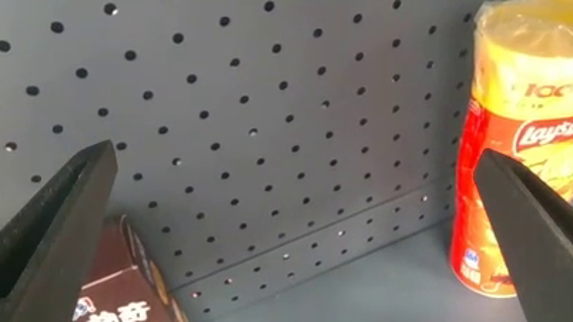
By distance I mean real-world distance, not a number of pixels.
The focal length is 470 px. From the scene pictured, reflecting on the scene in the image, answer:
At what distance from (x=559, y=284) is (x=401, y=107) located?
0.234m

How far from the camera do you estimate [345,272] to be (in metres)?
0.397

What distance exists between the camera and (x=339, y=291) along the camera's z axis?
385 millimetres

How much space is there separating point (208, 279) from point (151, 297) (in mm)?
88

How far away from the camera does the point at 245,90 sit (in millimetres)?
265

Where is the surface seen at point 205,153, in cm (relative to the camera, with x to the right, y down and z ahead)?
(-4.8, -0.5, 28.0)

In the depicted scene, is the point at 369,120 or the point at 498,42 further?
the point at 369,120

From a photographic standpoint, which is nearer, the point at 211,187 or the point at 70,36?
the point at 70,36

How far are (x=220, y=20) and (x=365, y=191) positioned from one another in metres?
0.180

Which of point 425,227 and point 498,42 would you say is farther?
point 425,227

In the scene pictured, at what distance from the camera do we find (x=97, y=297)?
24.7 centimetres

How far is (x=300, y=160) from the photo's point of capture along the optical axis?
31.3 cm

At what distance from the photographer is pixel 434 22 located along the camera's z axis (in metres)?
0.289

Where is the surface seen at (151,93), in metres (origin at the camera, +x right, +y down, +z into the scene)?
(-0.071, -0.035, 0.244)

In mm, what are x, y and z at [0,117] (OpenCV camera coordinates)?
(-139, -21, 220)

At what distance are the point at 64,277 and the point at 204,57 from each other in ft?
0.555

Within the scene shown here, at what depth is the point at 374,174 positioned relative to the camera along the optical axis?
350 millimetres

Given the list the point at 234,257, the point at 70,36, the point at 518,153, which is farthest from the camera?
the point at 234,257

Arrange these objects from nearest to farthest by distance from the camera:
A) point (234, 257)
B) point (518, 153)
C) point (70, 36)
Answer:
1. point (70, 36)
2. point (518, 153)
3. point (234, 257)

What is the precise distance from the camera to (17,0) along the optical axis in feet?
0.637

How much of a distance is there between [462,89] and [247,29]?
0.169 meters

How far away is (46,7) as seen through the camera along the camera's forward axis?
0.200 meters
